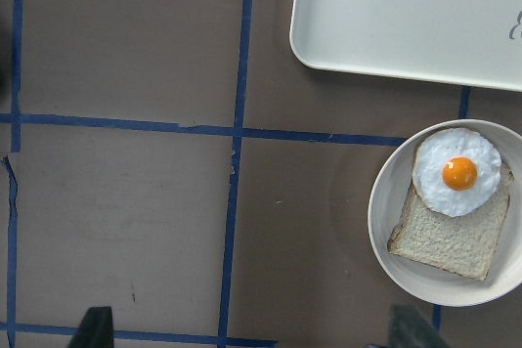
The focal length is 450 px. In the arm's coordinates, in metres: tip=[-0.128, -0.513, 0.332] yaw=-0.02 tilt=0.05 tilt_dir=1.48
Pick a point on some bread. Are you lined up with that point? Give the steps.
Bread: at (457, 245)
Where the gripper would land: (224, 189)
Gap right in the picture ≈ 0.246 m
Gap up in the picture ≈ -0.063 m
Picture right, in the arm's axes = (cos(yaw), sin(yaw)) = (cos(-0.02), sin(-0.02)) = (1.000, -0.020)
Picture up, in the arm's axes = (-sin(yaw), cos(yaw)) = (0.020, 1.000)
Move = gap right × picture right + gap up × picture up = 0.246 × (1.000, -0.020) + (-0.063) × (0.020, 1.000) = (0.245, -0.068) m
New position = tip + move = (-0.128, -0.513) + (0.245, -0.068) = (0.117, -0.581) m
Length of the move = √(0.245² + (-0.068)²) = 0.254 m
Lined up (within 0.02 m)? 0.254 ≥ 0.02, so no
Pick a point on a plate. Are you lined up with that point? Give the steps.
Plate: at (436, 285)
Where the gripper would land: (224, 189)
Gap right in the picture ≈ 0.226 m
Gap up in the picture ≈ -0.107 m
Picture right, in the arm's axes = (cos(yaw), sin(yaw)) = (cos(-0.02), sin(-0.02)) = (1.000, -0.020)
Picture up, in the arm's axes = (-sin(yaw), cos(yaw)) = (0.020, 1.000)
Move = gap right × picture right + gap up × picture up = 0.226 × (1.000, -0.020) + (-0.107) × (0.020, 1.000) = (0.224, -0.112) m
New position = tip + move = (-0.128, -0.513) + (0.224, -0.112) = (0.096, -0.625) m
Length of the move = √(0.224² + (-0.112)²) = 0.250 m
Lined up (within 0.02 m)? 0.250 ≥ 0.02, so no
